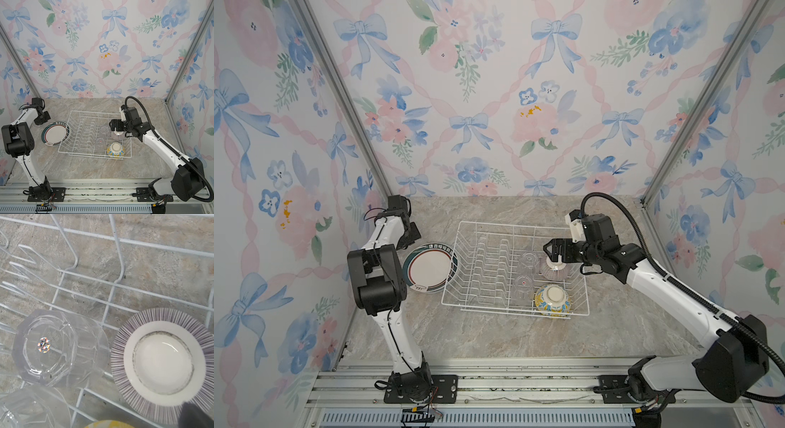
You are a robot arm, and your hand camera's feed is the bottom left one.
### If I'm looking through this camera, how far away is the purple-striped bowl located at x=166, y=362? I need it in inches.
About 8.0 inches

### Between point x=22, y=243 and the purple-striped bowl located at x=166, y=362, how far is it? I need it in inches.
About 12.2 inches

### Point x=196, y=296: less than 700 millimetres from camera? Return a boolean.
True

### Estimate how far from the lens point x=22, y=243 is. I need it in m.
About 0.371 metres

